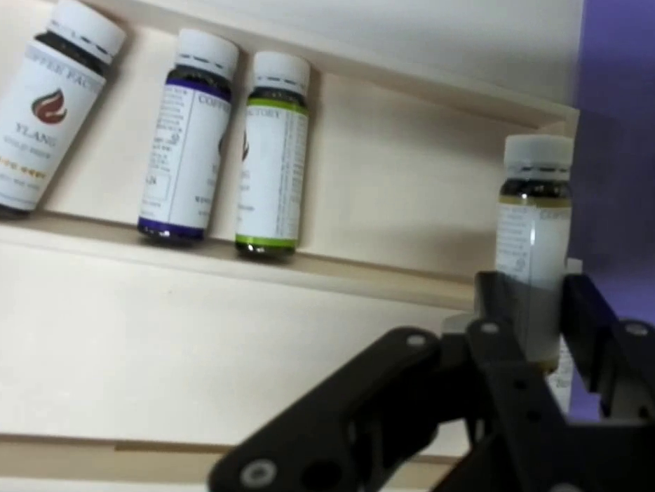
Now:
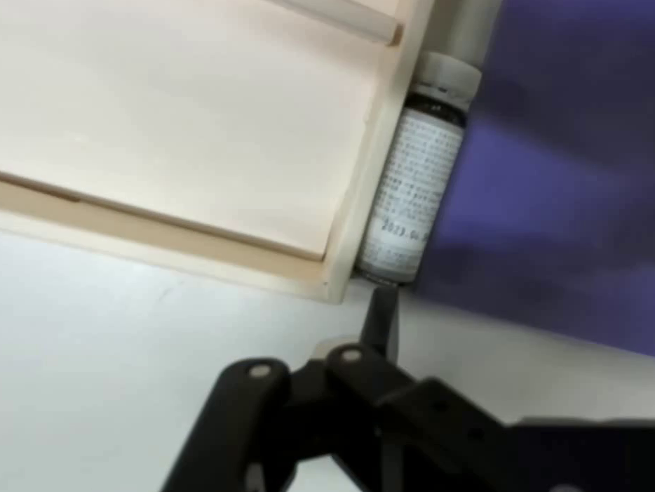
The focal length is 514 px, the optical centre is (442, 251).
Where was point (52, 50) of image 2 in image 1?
[290, 319]
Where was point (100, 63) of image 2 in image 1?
[320, 318]
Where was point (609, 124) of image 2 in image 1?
out of view
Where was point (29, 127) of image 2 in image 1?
[280, 374]
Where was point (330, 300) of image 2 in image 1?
hidden
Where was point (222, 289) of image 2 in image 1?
hidden
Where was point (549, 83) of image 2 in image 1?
[609, 243]
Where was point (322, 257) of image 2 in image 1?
hidden
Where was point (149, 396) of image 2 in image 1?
out of view
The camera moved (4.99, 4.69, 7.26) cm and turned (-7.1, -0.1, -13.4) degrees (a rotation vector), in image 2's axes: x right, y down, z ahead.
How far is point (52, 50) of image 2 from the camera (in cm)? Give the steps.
Match in image 1: (290, 319)
Lens distortion: small
Without the rotation = (290, 319) rotated by (7.1, 0.1, 13.4) degrees = (287, 219)
Shift in x = 287 - 52 = 235 px
Pixels from centre = 287 - 442 = -155 px
Depth = (focal length * move right - pixels from centre * move ahead) / shift = (514 * 4.99 - (-155) * 7.26) / 235 = (2564.86 - (-1125.3)) / 235 = 3690.16 / 235 = 15.7 cm
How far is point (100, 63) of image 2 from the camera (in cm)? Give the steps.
Match in image 1: (320, 318)
Lens distortion: small
Without the rotation = (320, 318) rotated by (7.1, 0.1, 13.4) degrees = (317, 225)
Shift in x = 317 - 100 = 217 px
Pixels from centre = 317 - 442 = -125 px
Depth = (focal length * move right - pixels from centre * move ahead) / shift = (514 * 4.99 - (-125) * 7.26) / 217 = (2564.86 - (-907.5)) / 217 = 3472.36 / 217 = 16.0 cm
